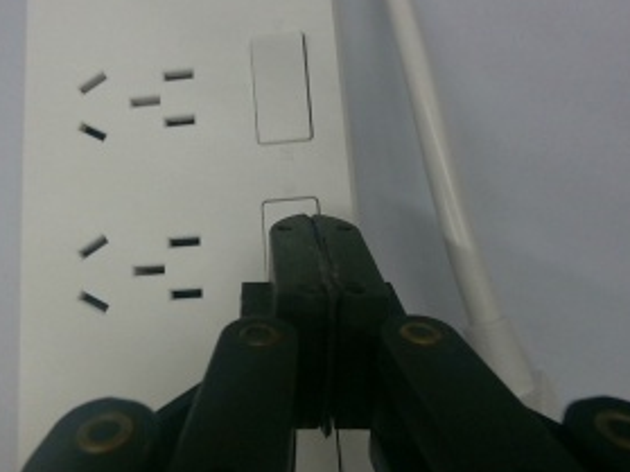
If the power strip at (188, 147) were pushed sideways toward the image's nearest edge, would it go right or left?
left

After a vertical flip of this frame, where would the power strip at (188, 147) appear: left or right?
left

